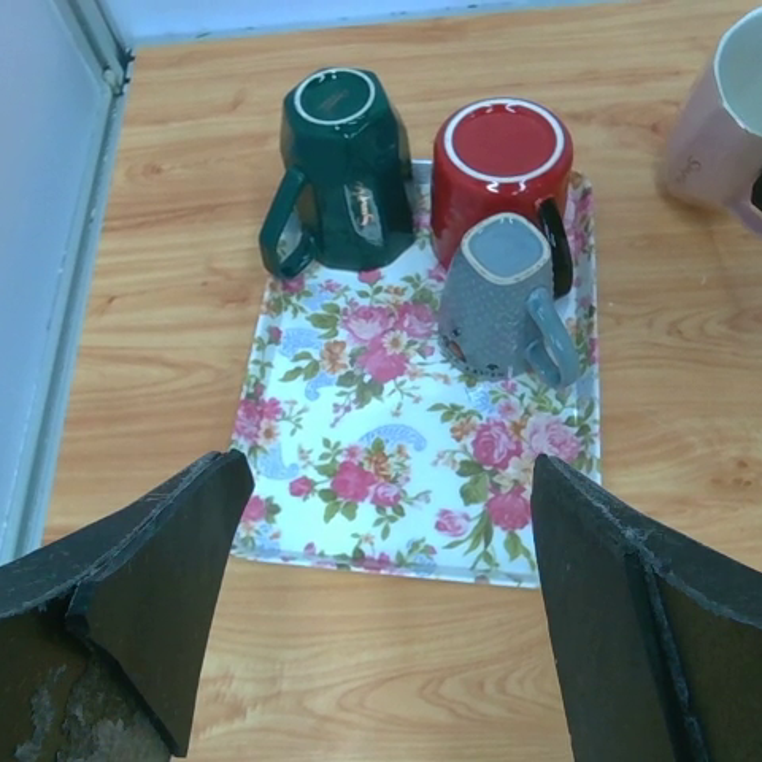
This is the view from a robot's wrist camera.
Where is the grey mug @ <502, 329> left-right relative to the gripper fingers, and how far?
Right 6.5cm

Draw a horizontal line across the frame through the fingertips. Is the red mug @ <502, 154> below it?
No

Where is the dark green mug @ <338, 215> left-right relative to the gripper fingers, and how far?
Left 3.0cm

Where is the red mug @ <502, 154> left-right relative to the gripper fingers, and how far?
Right 6.7cm

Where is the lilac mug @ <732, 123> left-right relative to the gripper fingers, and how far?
Right 18.8cm

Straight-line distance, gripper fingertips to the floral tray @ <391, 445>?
Roughly 26.4cm

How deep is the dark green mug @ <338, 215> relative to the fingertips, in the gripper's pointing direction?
Roughly 27.3cm

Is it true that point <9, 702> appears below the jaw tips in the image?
Yes

